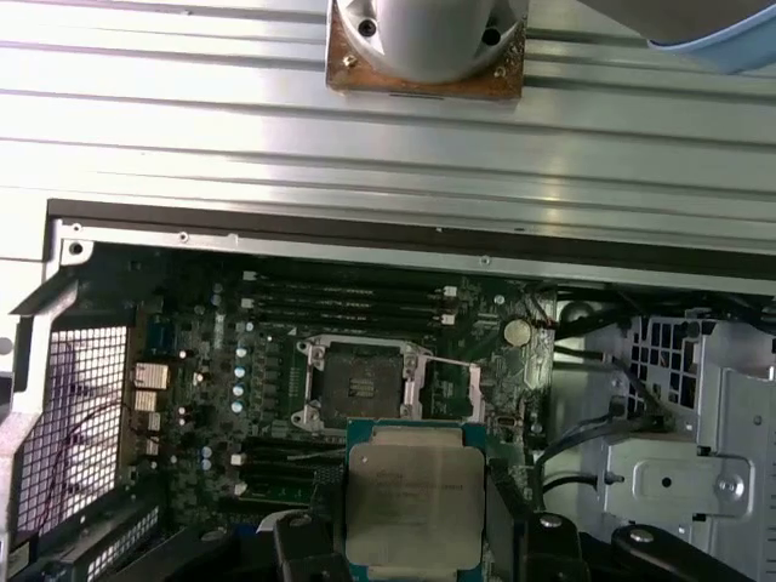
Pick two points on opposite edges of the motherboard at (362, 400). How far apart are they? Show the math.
Real size ≈ 30.0 cm
Opposite edges: (134, 385), (546, 413)
Apparent size = √((546 − 134)² + (413 − 385)²) = 413 px
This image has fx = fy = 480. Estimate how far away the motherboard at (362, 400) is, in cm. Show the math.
Depth = focal length × real size ÷ apparent size = 480 × 30.0 ÷ 413 = 34.9 cm
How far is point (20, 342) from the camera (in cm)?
23.3
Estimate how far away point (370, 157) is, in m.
0.39
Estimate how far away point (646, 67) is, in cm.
39.4
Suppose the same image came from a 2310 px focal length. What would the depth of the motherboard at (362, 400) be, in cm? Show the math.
Depth = focal length × real size ÷ apparent size = 2310 × 30.0 ÷ 413 = 167.8 cm
